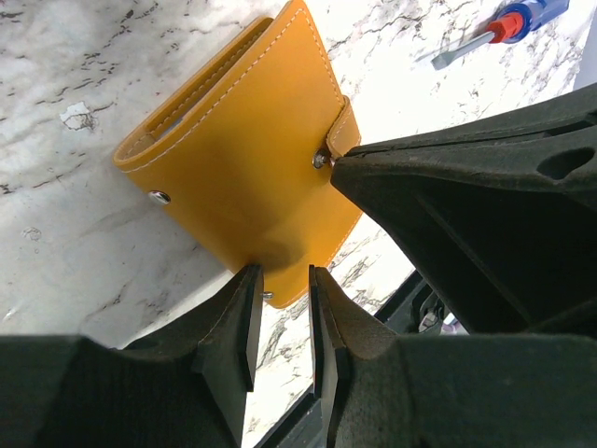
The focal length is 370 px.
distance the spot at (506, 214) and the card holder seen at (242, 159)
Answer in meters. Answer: 0.078m
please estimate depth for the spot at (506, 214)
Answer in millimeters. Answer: 92mm
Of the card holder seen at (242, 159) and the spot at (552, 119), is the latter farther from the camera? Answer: nope
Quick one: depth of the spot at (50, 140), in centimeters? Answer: 9.6cm
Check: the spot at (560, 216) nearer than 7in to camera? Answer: yep
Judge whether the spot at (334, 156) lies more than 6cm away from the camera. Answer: yep
